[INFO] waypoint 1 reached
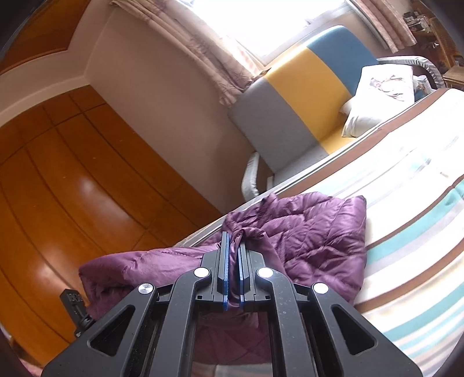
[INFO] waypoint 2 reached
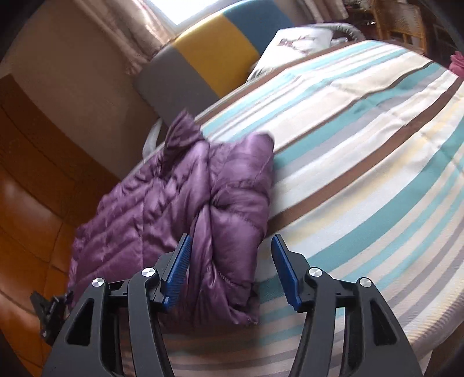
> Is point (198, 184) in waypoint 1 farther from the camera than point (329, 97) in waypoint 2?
yep
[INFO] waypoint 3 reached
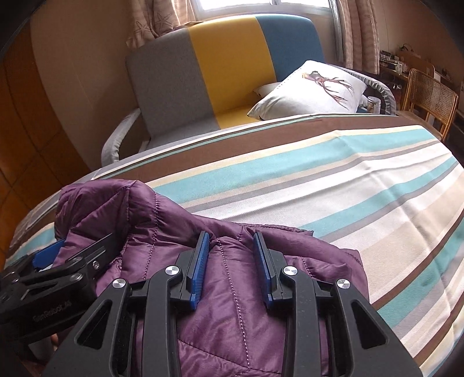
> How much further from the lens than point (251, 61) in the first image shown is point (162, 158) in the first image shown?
0.73 metres
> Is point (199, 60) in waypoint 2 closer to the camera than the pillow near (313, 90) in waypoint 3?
nope
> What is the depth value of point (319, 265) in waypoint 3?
0.09 metres
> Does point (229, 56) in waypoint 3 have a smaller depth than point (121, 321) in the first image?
nope
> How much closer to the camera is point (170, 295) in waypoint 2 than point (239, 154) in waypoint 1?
1.46 metres
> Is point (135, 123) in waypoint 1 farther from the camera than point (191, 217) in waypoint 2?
yep
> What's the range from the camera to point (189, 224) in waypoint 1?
1.63 metres
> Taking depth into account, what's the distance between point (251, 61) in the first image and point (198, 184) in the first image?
1.29 metres
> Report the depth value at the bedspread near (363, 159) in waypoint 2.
0.12 metres
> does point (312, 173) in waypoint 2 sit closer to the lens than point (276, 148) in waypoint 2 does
yep
